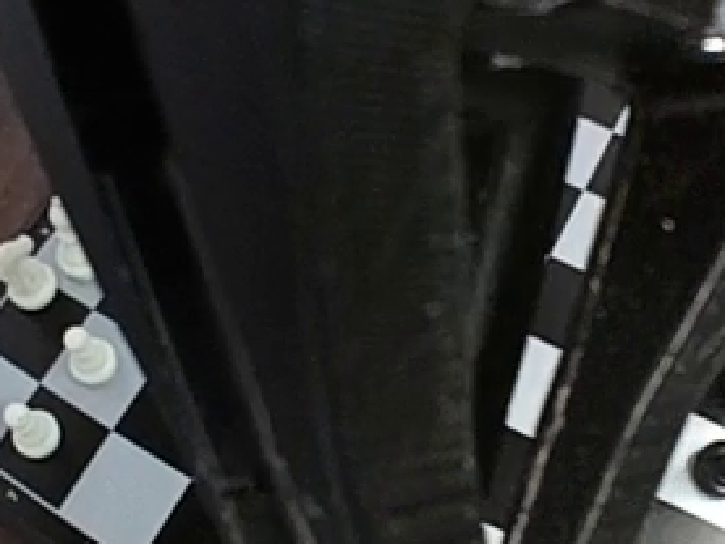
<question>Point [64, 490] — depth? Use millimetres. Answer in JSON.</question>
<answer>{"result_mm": 264}</answer>
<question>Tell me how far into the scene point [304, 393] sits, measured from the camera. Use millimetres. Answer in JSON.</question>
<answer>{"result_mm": 52}</answer>
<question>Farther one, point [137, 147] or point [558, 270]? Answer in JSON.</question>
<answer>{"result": "point [558, 270]"}</answer>
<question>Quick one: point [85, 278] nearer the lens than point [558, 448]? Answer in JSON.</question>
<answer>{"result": false}</answer>
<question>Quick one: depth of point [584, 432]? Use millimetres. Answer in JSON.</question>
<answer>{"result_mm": 71}</answer>
